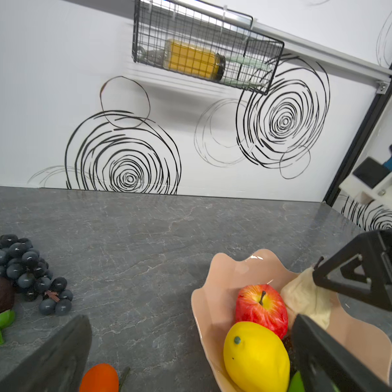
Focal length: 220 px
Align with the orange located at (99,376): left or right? left
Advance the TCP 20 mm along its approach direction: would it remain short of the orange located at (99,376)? Yes.
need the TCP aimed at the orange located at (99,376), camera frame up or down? down
